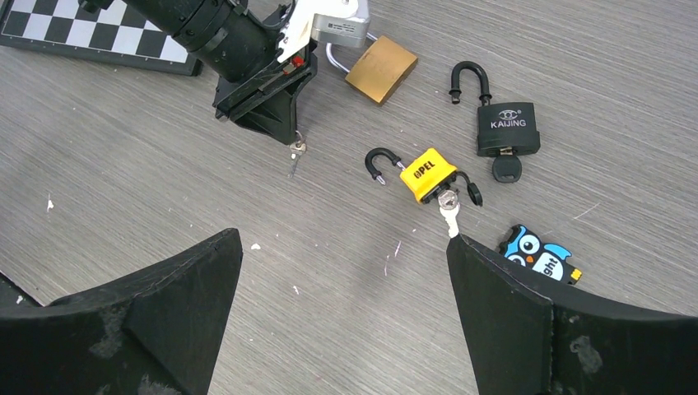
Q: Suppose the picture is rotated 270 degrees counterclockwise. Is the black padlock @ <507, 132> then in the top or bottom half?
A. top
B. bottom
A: B. bottom
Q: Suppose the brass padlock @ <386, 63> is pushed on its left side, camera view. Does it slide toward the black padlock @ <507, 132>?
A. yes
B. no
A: A. yes
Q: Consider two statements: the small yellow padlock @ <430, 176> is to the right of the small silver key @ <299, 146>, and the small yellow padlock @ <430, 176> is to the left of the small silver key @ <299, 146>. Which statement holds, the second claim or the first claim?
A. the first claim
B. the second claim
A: A. the first claim
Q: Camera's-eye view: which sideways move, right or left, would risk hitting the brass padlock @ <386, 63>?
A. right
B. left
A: A. right
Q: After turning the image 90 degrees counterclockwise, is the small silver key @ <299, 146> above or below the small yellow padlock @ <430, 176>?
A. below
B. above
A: A. below
